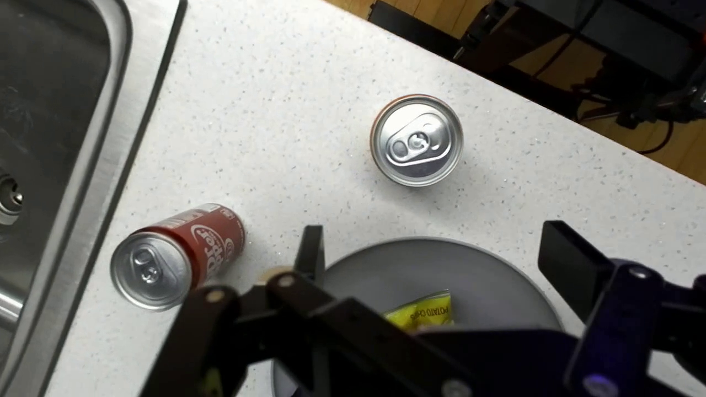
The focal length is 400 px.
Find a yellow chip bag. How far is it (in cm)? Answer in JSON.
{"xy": [427, 312], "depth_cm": 32.9}
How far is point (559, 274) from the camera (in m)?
0.146
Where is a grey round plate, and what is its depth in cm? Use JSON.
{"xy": [398, 271], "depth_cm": 35.5}
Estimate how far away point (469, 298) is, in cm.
35.4
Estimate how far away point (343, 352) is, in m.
0.085
